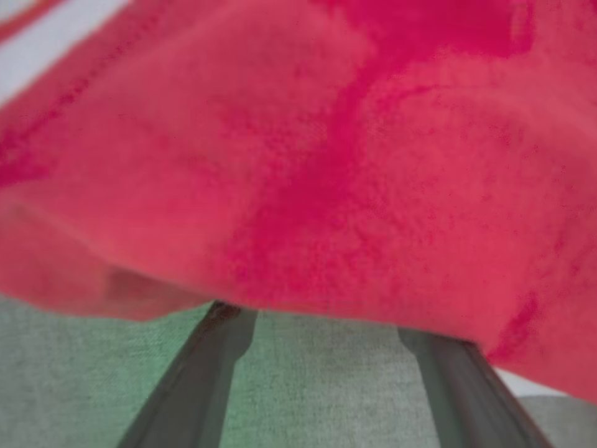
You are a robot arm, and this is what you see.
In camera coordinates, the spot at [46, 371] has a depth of 11.5 centimeters.
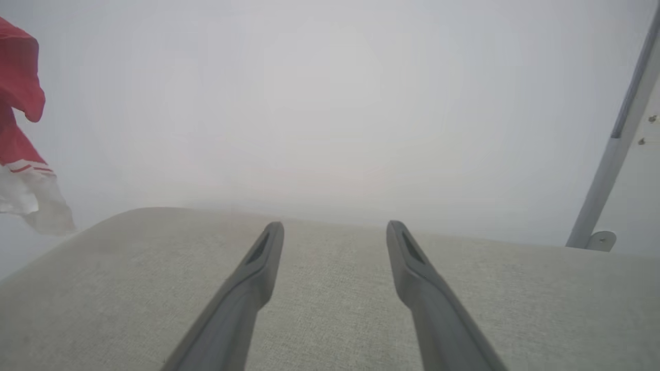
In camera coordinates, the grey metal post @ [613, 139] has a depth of 39.3 centimeters.
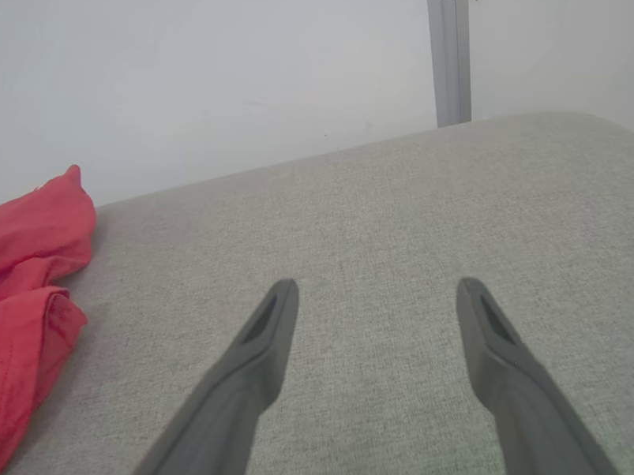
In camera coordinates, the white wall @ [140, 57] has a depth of 50.0 centimeters.
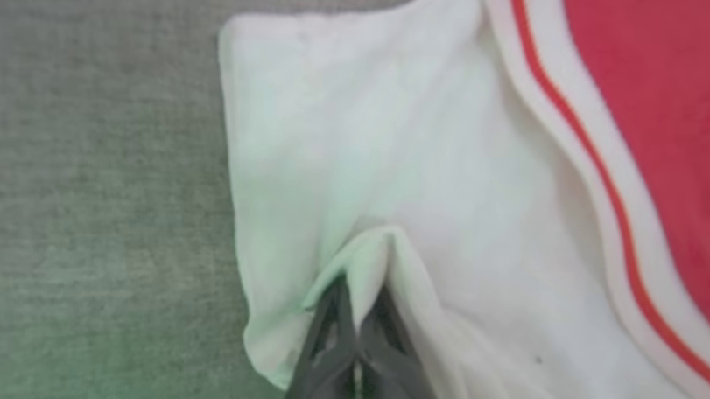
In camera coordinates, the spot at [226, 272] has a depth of 9.8 centimeters.
